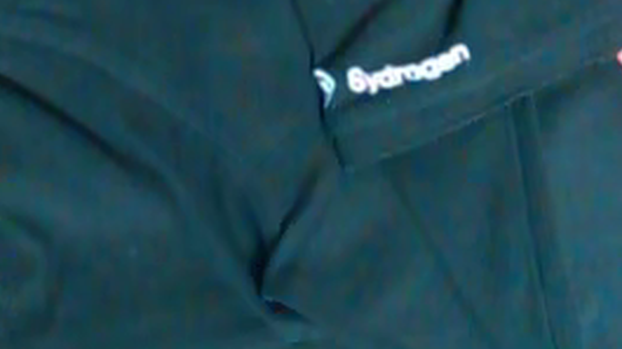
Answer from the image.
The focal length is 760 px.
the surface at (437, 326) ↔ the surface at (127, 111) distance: 149 mm
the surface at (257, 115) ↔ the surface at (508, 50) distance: 105 mm
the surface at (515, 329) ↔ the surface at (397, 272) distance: 51 mm
